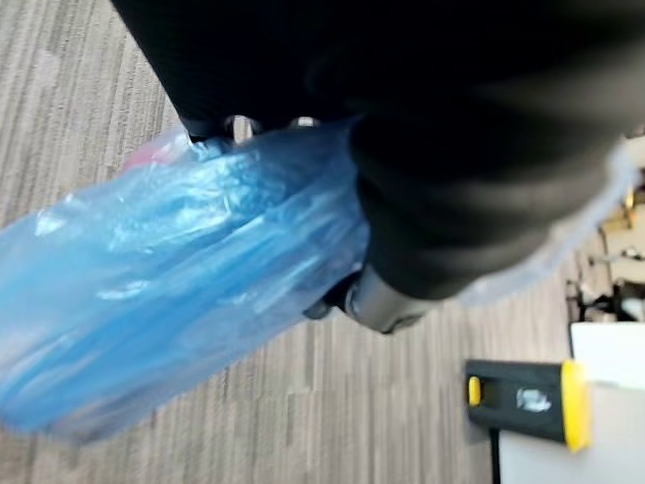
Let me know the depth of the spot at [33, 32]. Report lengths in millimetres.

The depth is 559 millimetres.

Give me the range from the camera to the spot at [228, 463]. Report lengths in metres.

Somewhere near 0.670 metres.

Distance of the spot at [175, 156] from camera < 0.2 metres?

yes

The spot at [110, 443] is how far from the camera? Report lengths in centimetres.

About 54.3 centimetres from the camera.

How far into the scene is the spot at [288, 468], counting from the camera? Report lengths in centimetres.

About 76.3 centimetres from the camera.

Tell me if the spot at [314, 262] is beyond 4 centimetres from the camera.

yes

